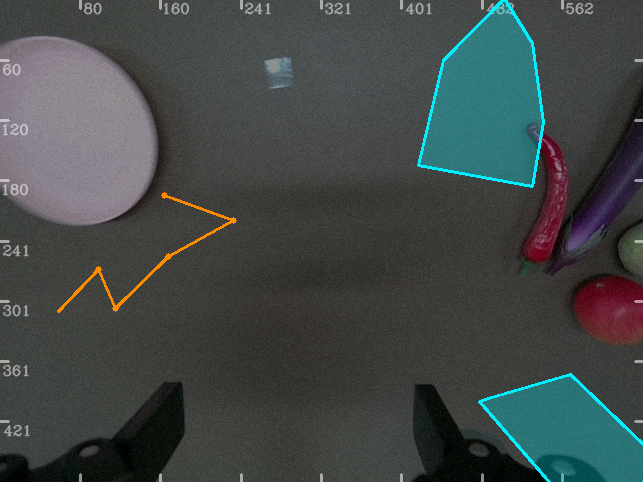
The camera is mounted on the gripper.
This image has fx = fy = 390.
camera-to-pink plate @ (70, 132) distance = 44.4 centimeters
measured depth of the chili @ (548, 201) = 44.0 centimeters
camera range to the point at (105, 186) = 46.3 centimeters
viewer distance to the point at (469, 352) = 52.2 centimeters
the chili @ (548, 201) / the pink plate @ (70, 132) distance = 55.2 centimeters
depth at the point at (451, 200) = 46.1 centimeters
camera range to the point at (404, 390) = 54.2 centimeters
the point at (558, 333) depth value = 51.0 centimeters
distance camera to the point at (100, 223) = 48.1 centimeters
